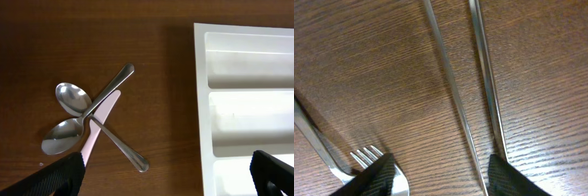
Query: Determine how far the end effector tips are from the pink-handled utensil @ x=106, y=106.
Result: 22.5 centimetres.
